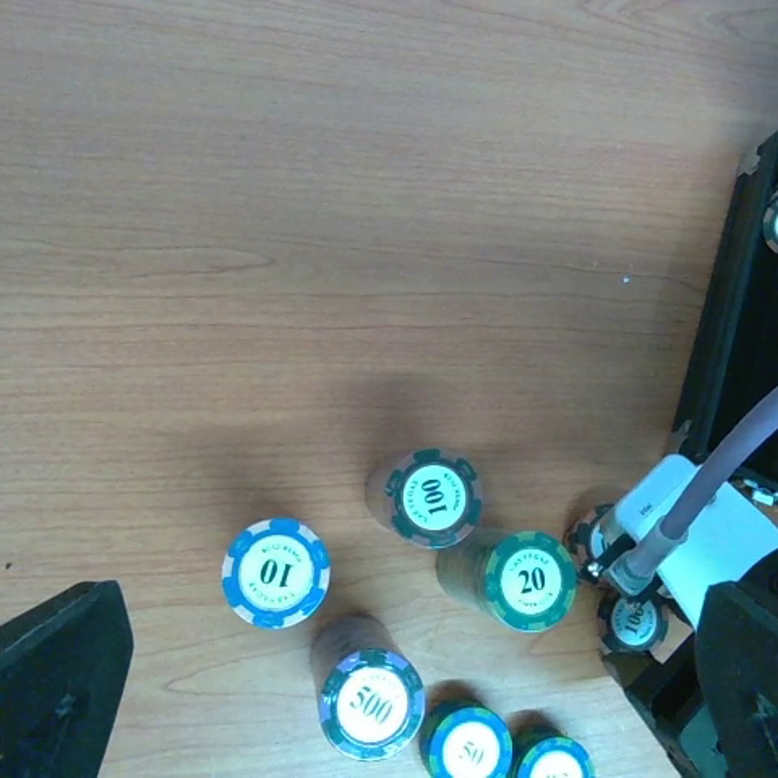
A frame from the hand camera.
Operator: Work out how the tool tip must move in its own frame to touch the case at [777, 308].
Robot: right by 213mm; down by 39mm; forward by 285mm
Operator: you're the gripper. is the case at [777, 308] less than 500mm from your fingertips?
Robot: yes
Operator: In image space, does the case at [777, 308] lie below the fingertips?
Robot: no
